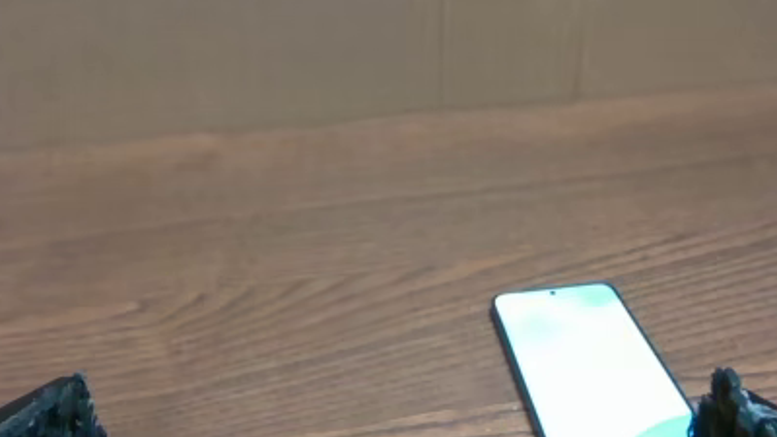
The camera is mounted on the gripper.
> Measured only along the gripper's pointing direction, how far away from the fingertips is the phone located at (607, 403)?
0.156 m
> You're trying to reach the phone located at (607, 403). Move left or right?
right
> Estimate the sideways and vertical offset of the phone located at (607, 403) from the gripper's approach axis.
right: 0.096 m, down: 0.152 m
